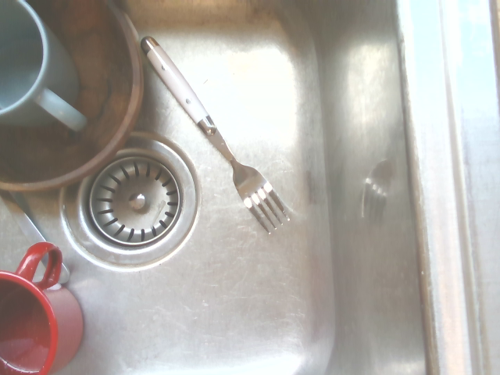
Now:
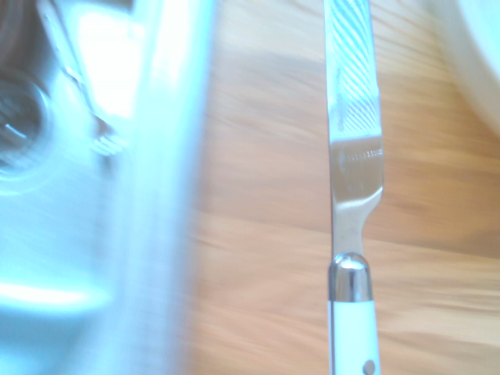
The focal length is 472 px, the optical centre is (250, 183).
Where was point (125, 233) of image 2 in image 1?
[471, 348]
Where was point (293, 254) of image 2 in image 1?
out of view
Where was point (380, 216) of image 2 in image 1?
out of view
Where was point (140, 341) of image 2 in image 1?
out of view
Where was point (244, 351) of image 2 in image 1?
out of view
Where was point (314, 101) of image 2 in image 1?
out of view
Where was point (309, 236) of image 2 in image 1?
out of view
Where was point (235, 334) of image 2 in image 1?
out of view
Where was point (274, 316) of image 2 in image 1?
out of view
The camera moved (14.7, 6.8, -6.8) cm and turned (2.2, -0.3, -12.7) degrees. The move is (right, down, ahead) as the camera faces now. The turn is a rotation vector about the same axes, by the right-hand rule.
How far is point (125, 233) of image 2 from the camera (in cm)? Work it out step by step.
Same point in image 1: (471, 348)
Lens distortion: small
Corrected for the turn = (471, 348) rotated by (-2.2, 0.3, 12.7) degrees = (433, 415)
Shift in x = 433 - 125 = 308 px
Pixels from centre = 433 - 250 = 183 px
Depth = (focal length * move right - pixels from centre * move ahead) / shift = (472 * 14.7 - 183 * (-6.8)) / 308 = (6938.4 - (-1244.4)) / 308 = 8182.8 / 308 = 26.6 cm
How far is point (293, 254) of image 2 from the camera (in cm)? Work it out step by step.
Same point in image 1: out of view, so can't triangulate
Depth by eye ≈ 26.6 cm
